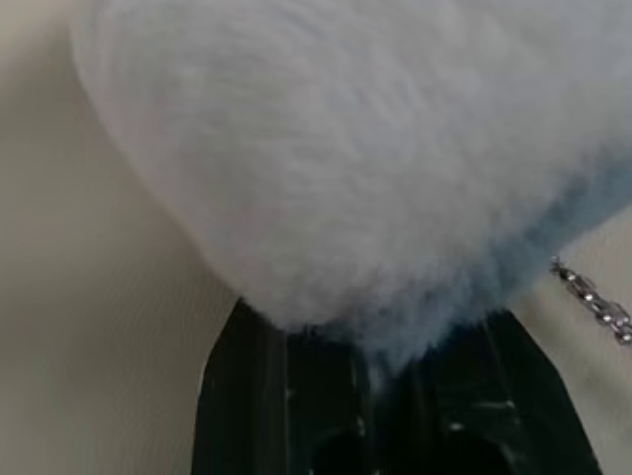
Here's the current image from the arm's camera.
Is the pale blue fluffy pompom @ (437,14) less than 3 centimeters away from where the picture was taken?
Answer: No.
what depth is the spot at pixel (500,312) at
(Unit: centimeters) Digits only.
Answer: 6.8
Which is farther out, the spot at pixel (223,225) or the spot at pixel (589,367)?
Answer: spot at pixel (589,367)
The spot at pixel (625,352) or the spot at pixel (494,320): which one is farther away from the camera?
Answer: spot at pixel (625,352)
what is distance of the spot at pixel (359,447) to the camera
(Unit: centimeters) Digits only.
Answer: 6.4
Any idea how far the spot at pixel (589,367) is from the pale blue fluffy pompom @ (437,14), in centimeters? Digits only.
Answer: 6.9
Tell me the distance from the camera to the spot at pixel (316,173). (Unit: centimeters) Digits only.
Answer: 6.3
